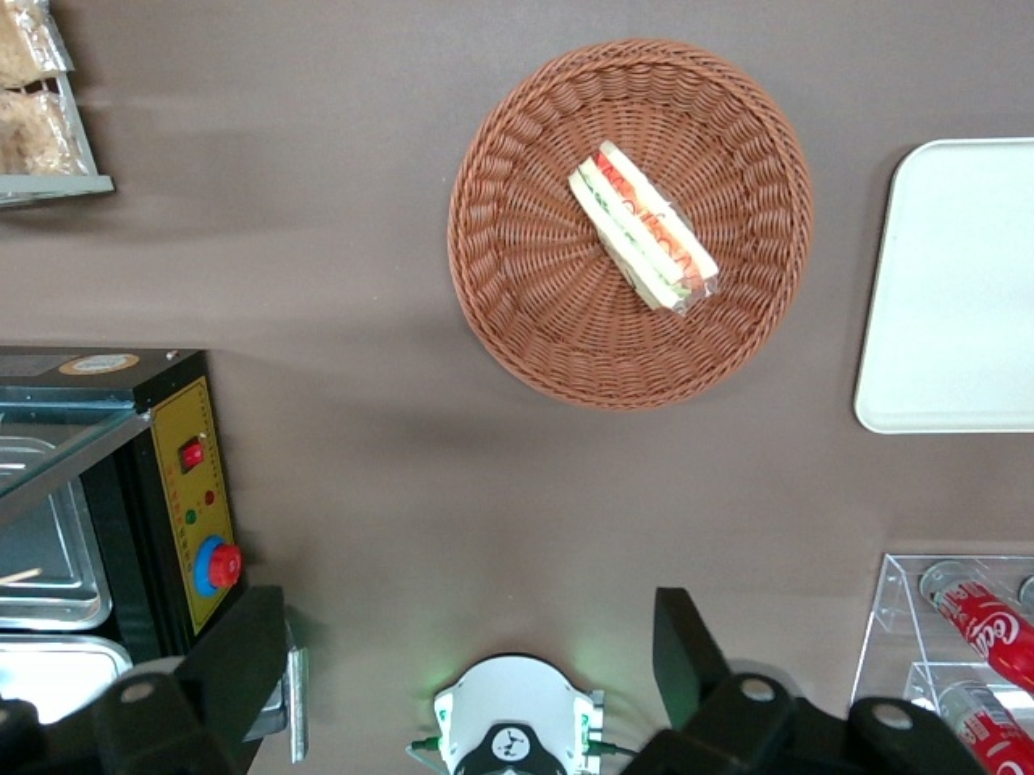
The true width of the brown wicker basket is 0.29 m.
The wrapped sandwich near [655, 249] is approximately 0.06 m in width.
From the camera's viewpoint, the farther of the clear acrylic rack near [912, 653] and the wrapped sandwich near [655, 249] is the clear acrylic rack.
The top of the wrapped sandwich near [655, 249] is 0.13 m above the table.
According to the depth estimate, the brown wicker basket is 0.56 m from the camera.
